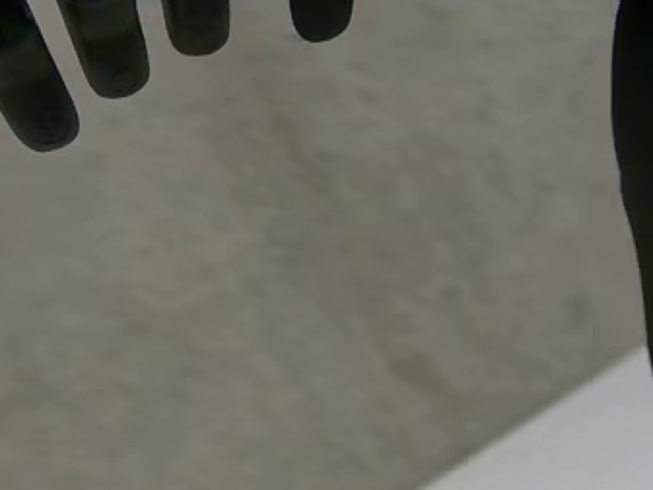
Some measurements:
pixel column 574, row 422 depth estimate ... 0.686 m
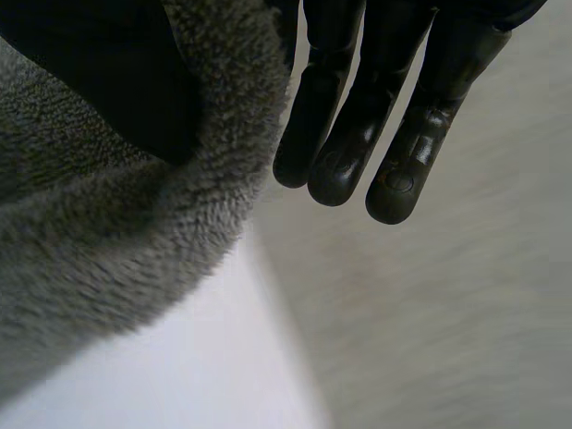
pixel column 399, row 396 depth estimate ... 0.594 m
